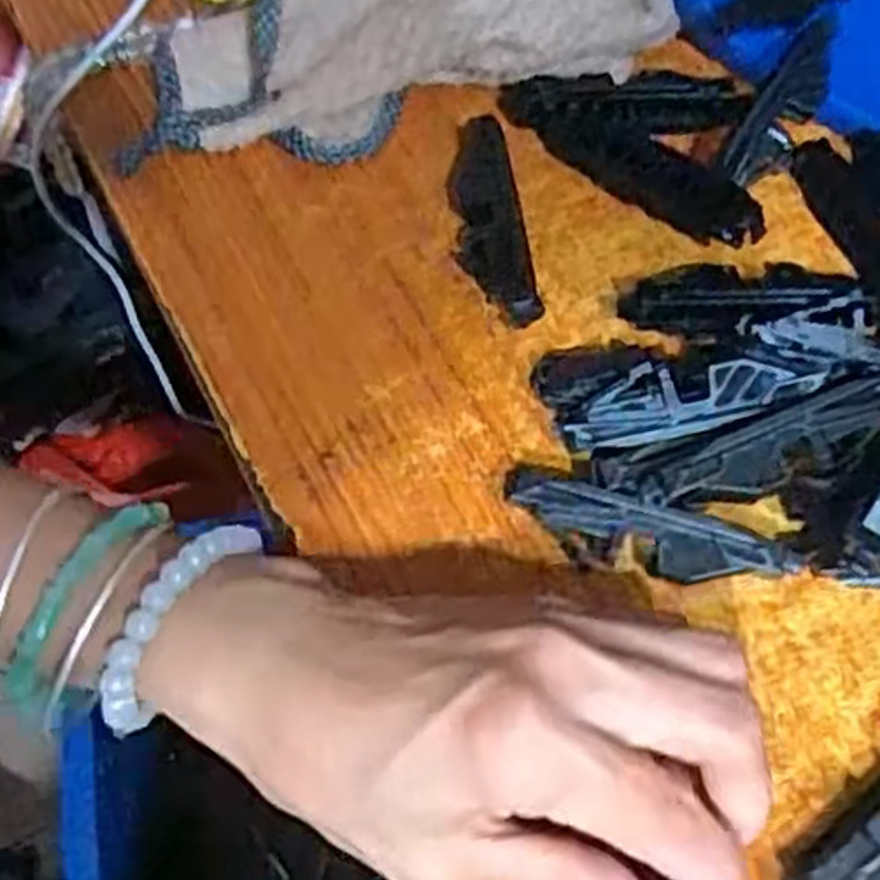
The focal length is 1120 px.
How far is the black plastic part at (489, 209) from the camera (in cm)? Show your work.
Endpoints: (467, 121), (515, 328)
True size ≈ 7.1 cm
Size in the image = √((515 - 467)² + (328 - 121)²) = 212 px
Distance = focal length · true size / size in the image = 1120 · 7.1 / 212 = 37.5 cm
